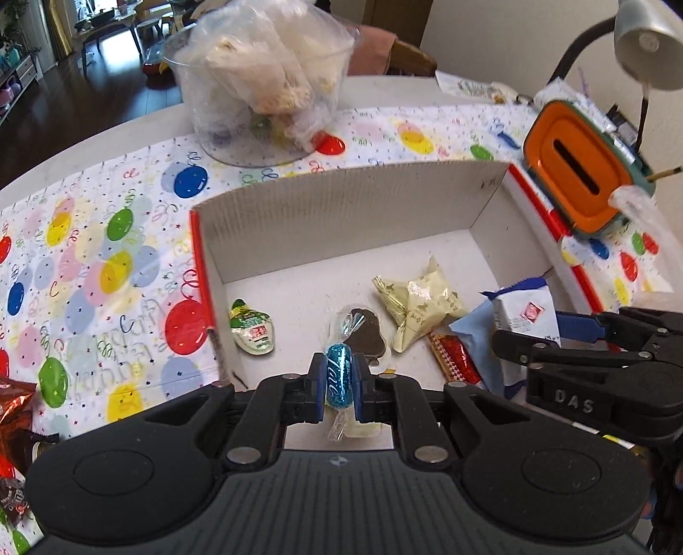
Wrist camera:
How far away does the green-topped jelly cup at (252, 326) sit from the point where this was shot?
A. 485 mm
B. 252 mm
B
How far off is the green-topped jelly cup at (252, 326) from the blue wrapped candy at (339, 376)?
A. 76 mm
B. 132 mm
B
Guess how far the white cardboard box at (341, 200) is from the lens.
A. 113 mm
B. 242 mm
B
